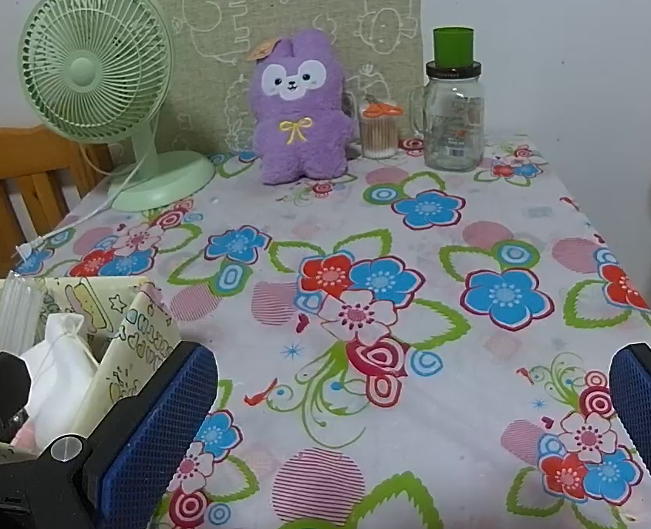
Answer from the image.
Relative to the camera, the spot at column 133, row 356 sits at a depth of 27.4 centimeters.
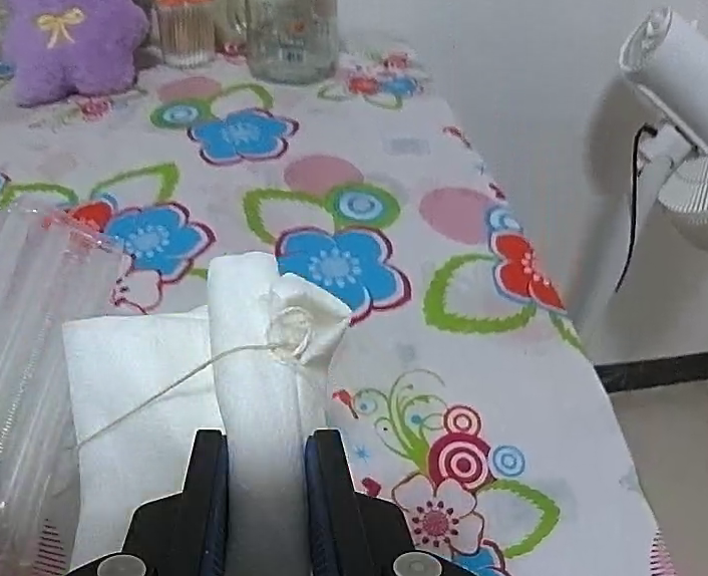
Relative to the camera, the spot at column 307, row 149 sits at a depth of 45.1 centimeters.
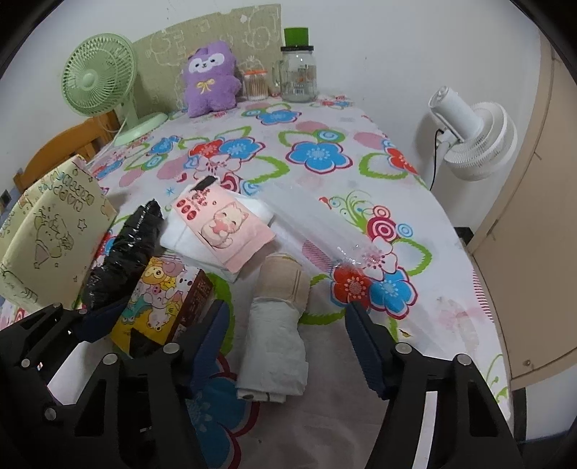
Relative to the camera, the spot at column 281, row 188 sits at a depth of 21.7 centimeters.
